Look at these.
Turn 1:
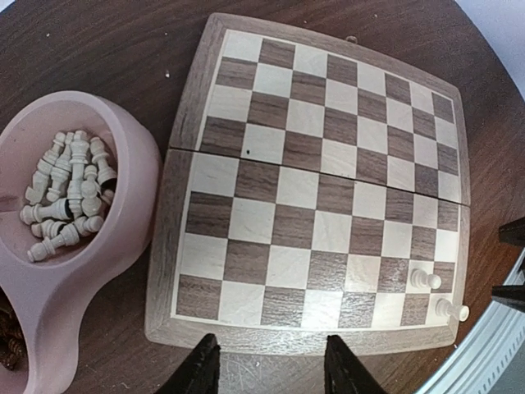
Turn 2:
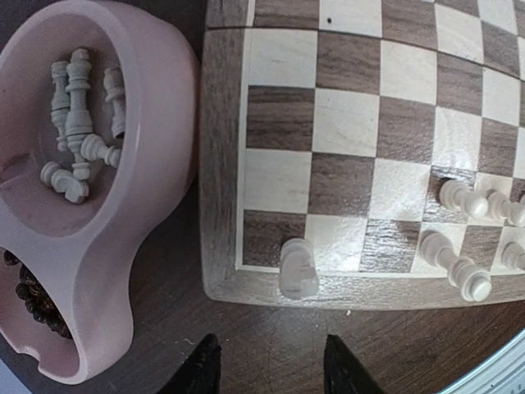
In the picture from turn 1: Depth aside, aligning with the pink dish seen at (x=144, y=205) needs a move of 3.5 inches left and 0.5 inches up.
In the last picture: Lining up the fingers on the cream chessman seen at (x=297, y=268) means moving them 0.4 inches right and 0.7 inches up.
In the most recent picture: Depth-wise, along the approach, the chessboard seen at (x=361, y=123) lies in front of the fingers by 2.4 inches.
